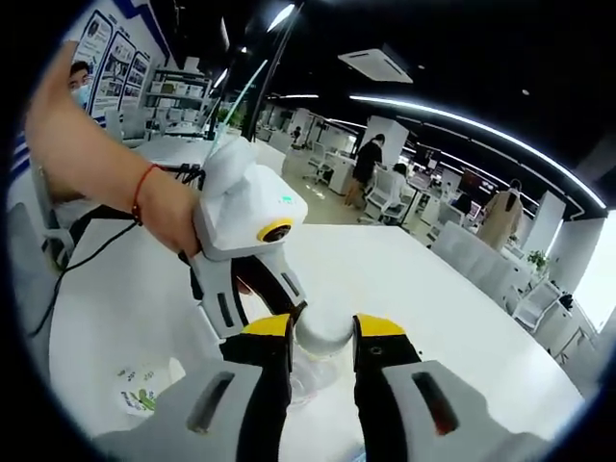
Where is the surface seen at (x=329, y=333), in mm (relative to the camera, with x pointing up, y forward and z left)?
(-57, 95, -5)

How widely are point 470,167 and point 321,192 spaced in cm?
388.6

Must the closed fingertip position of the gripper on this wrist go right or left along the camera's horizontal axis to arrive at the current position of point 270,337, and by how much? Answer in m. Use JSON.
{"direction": "left", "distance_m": 0.033}

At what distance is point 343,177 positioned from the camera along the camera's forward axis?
419.3 centimetres

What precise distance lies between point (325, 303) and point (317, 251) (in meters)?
0.399

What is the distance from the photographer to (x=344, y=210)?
11.608 feet

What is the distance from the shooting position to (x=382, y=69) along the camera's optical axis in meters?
2.412

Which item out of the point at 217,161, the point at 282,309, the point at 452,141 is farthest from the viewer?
the point at 452,141

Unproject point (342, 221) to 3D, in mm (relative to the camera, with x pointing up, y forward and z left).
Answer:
(38, 2999, -338)

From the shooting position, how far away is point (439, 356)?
0.285m

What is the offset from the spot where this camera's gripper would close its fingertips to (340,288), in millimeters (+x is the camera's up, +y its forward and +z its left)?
(-79, 283, -33)

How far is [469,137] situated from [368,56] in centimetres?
350.1

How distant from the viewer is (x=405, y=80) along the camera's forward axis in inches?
96.37

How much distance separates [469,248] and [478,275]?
14.4cm

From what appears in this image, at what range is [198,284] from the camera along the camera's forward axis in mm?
124

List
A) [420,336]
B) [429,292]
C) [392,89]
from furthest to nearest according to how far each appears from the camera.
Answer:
[392,89], [429,292], [420,336]

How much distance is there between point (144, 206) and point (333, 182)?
442.4 cm

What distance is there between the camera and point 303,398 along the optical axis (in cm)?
18.0

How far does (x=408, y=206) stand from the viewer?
10.083ft

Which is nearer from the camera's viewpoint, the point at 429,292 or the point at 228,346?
the point at 228,346

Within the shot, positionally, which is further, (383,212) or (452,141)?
(452,141)

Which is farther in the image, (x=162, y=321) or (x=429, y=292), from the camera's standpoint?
(x=429, y=292)

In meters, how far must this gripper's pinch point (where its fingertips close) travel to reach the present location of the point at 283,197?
0.082

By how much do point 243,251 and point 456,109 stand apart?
14.408 feet

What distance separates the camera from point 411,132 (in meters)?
4.946

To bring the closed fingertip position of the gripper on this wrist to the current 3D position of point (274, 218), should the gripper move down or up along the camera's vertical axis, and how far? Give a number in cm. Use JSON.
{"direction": "up", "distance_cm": 5.9}

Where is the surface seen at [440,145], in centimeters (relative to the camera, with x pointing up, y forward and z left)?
(211.8, 448.4, -325.8)
